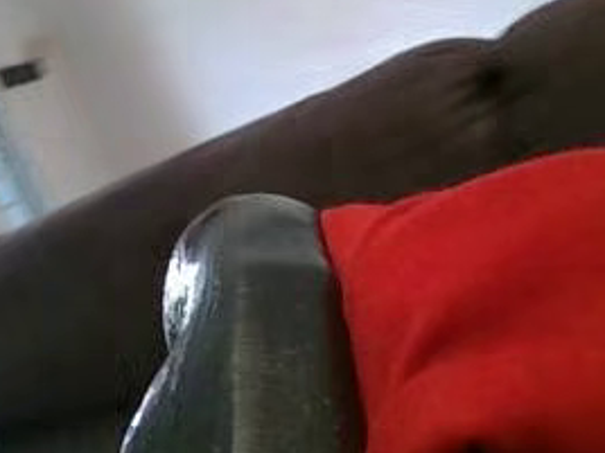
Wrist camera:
1. Measure the spot at pixel <321, 305> to the spot at pixel <513, 39>, straight line. In centimeters, please.
~74.3 centimetres
2. Which one is more distant from the lens: the spot at pixel <513, 39> or the spot at pixel <459, 278>?
The spot at pixel <513, 39>
3. Distance between the spot at pixel <335, 343> and the spot at pixel <522, 249> please
In centimeters, please.
~1.5 centimetres
4. distance from camera to the spot at pixel <522, 249>? In centimeters, please.
~6.4 centimetres
5. I'd like the distance from the camera to the spot at pixel <335, 343>. In centimeters, please.
~6.4 centimetres
